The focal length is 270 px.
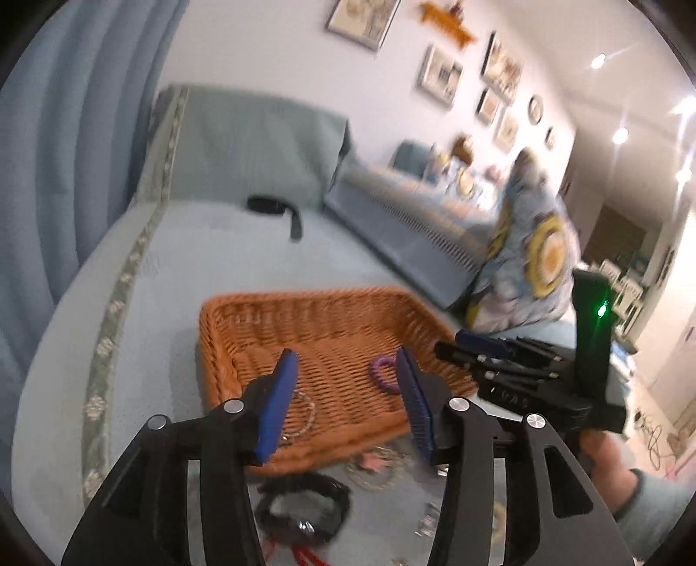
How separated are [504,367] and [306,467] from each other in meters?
0.156

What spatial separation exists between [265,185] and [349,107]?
60.0 centimetres

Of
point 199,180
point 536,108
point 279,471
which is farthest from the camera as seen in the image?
point 536,108

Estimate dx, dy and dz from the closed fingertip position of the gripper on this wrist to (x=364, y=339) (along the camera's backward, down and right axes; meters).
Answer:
(-0.225, 0.035, 0.022)

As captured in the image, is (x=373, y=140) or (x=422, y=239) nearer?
(x=422, y=239)

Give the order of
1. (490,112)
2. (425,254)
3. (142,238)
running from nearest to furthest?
(142,238)
(425,254)
(490,112)

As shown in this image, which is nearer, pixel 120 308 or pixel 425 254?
pixel 120 308

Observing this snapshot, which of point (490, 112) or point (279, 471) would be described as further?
point (490, 112)

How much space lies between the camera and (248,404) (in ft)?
0.251

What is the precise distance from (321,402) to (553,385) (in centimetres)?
20.6

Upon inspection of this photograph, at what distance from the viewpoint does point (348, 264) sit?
0.623 m

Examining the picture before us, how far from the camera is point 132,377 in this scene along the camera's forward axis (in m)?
0.200

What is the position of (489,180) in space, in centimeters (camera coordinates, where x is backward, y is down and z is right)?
(-171.0, -81.3, 107.6)

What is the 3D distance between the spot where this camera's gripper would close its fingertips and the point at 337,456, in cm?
8.6

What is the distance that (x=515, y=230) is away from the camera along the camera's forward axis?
427 millimetres

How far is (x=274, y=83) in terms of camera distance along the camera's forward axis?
0.869 m

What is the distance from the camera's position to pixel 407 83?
1109 mm

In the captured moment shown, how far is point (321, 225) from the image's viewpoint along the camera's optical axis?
865 millimetres

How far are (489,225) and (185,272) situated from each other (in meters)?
0.660

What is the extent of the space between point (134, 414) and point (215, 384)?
0.366ft

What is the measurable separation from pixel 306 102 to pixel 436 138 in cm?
82.7

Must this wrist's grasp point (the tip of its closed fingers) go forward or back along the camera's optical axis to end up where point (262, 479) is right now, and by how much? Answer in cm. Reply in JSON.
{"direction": "forward", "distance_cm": 4.0}

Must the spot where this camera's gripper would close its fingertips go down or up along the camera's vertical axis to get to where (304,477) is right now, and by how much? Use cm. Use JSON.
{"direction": "down", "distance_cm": 11.3}

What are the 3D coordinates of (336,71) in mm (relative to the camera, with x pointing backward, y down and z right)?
(-942, -1005, -51)

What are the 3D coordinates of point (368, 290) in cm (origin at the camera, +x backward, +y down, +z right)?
(-36.5, 0.4, 2.8)

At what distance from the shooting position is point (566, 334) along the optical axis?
46.5 cm

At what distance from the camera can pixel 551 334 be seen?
1.484ft
